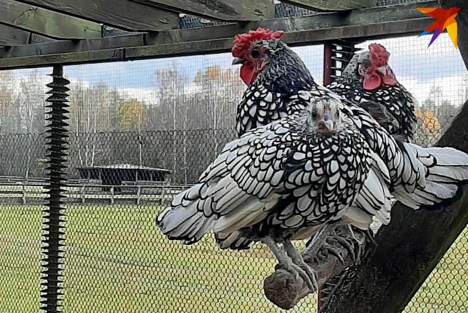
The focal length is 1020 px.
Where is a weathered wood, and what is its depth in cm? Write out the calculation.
Position in the image: (321, 265)
Edges: (269, 299), (363, 233)
Size in pixels = √((363 − 269)² + (299 − 233)²) = 115 px
Physical size ≈ 14.1 cm
Depth = focal length × physical size / size in pixels = 1020 × 14.1 / 115 = 125.1 cm
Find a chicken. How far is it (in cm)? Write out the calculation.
Position in the image: (283, 184)
Edges: (160, 229), (371, 151)
Size in pixels = √((371 − 160)² + (229 − 151)²) = 225 px
Physical size ≈ 24.0 cm
Depth = focal length × physical size / size in pixels = 1020 × 24.0 / 225 = 108.8 cm
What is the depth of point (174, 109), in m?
1.889
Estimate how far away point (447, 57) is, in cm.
159.3
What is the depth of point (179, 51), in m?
1.853
